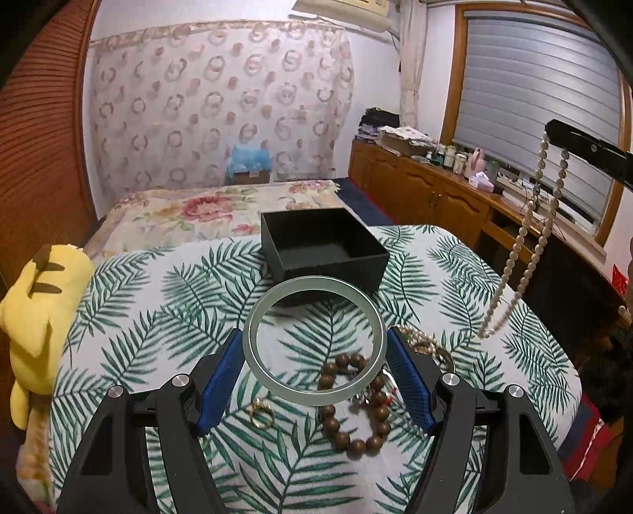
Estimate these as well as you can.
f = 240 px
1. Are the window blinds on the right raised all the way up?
No, they are lowered over the window.
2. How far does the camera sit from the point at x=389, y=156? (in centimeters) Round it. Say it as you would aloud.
one hundred seventy-four centimetres
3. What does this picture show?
It shows a gripper's view of a household room, with jewelry laid out on a cloth-covered surface in front of it.
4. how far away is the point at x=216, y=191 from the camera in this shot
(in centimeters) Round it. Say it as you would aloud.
one hundred twenty-four centimetres
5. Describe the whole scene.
A gripper with two dark jaws and blue pads reaches over a surface covered in green leaf-print cloth, where jewelry and other small items lie. The room behind has wooden cabinets with a cluttered countertop, a patterned pale curtain and a window with closed grey blinds. A yellow plush toy sits at the left.
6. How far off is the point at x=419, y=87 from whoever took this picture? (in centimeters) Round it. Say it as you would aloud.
one hundred sixty-three centimetres
